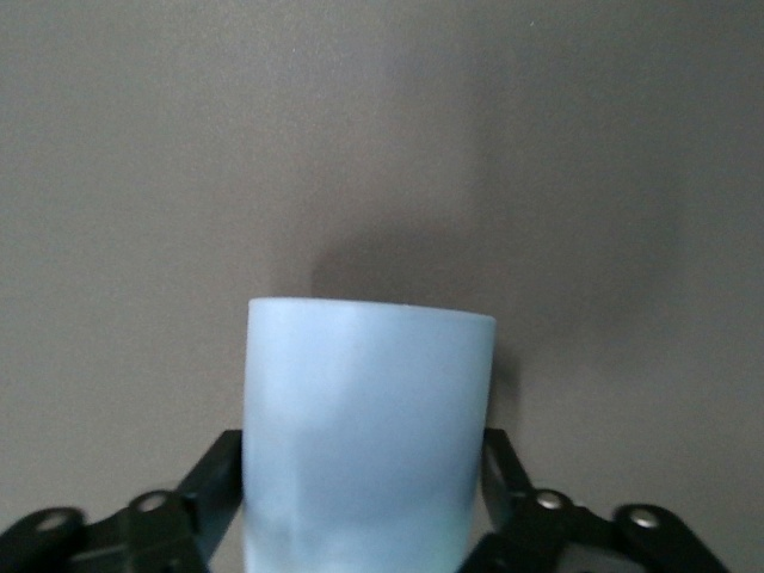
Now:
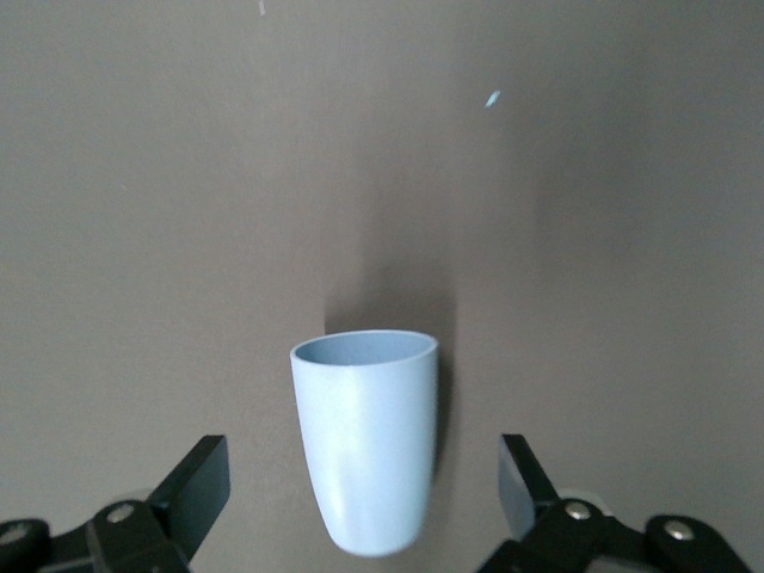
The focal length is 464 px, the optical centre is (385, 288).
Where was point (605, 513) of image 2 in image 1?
on the gripper
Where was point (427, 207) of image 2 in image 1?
[428, 133]
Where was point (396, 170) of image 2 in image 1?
[379, 76]
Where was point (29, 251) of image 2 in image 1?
out of view
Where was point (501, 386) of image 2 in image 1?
[546, 412]
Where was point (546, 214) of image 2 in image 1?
[616, 141]
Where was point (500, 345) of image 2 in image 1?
[544, 349]
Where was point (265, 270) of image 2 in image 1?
[180, 237]
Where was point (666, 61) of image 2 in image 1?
out of view
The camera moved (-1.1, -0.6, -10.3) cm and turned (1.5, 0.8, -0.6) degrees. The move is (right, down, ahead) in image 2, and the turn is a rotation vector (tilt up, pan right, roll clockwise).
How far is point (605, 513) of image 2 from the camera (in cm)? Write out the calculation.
In image 1: it moves with the camera, so can't triangulate
Depth ≈ 10.4 cm
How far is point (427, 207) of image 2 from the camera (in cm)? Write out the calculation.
In image 1: (428, 133)
Lens distortion: small
With the camera's turn undone = (428, 133) rotated by (-1.5, -0.8, 0.6) degrees = (423, 147)
Shift in y = 147 − 207 = -60 px
Pixels from centre = 147 − 288 = -141 px
Depth = (focal length × move down − pixels from centre × move ahead) ÷ shift = (464 × (-0.6) − (-141) × (-10.3)) ÷ (-60) = (-278.4 − 1452.3) ÷ (-60) = -1730.7 ÷ (-60) = 28.8 cm
